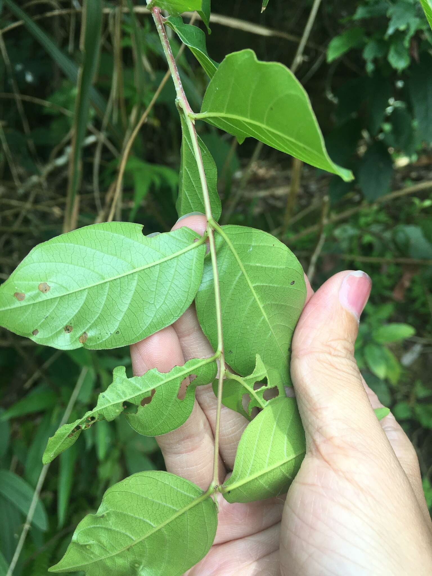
Question: How long is the small green leaflet @ 143,396 in reality? Answer in centimeters. Answer in a sentence.
Answer: Lengthwise, the small green leaflet @ 143,396 comes in at around 6.7 centimeters.

Question: the small green leaflet @ 143,396, width
Answer in centimeters. Answer in a sentence.
Answer: The span of the small green leaflet @ 143,396 from edge to edge is 2.7 centimeters.

Question: Depth estimate for the woody vine stem, please. Answer in centimeters. Answer in a sentence.
Answer: Looking through the camera, the woody vine stem is about 21.4 centimeters away.

